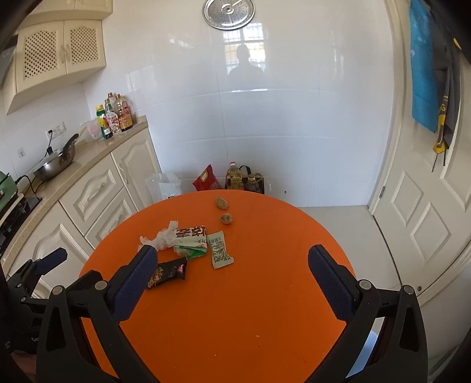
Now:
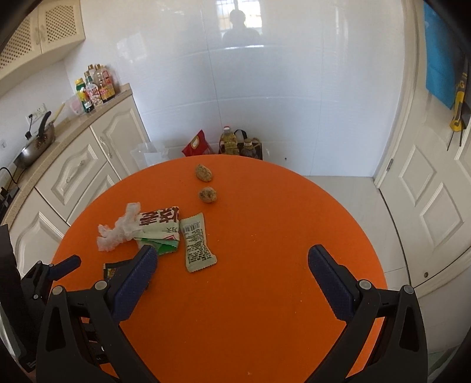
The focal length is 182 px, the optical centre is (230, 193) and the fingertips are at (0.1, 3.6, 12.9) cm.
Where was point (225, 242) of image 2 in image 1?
[239, 249]
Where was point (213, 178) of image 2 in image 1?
[228, 206]
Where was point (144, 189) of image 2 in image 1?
[174, 213]
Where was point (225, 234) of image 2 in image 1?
[239, 245]
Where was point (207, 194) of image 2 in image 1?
[226, 218]
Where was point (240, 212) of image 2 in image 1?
[249, 231]
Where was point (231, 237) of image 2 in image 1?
[243, 246]
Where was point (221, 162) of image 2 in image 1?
[234, 195]
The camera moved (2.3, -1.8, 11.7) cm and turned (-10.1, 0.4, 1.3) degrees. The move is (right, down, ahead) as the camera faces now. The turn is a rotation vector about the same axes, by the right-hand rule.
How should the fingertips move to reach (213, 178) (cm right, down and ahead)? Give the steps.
Same point in image 1: (228, 206)
Lens distortion: small
With the camera's turn undone = (228, 206) rotated by (10.1, -0.4, -1.3) degrees = (227, 174)
Shift in x = 227 − 213 = 14 px
Pixels from centre = 227 − 230 = -3 px
Depth = (focal length × move right − pixels from centre × move ahead) / shift = (182 × 2.3 − (-3) × 11.7) / 14 = (418.6 − (-35.1)) / 14 = 453.7 / 14 = 32.4 cm
Right of the camera ≈ -3.2 cm
Down from the camera ≈ -2.8 cm
Offset = (right, down, depth) − fingertips = (-3.2, -2.8, 32.4) − (0.1, 3.6, 12.9) = (-3.3, -6.4, 19.5) cm
Is that point where the fingertips would close? no
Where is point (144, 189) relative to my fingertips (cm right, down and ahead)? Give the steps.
Same point in image 1: (174, 213)
Lens distortion: too large to triangulate
Depth by eye ≈ 32.2 cm
Right of the camera ≈ -16.6 cm
Down from the camera ≈ -0.8 cm
Offset = (right, down, depth) − fingertips = (-16.6, -0.8, 32.2) − (0.1, 3.6, 12.9) = (-16.7, -4.4, 19.3) cm
Is that point where the fingertips would close? no
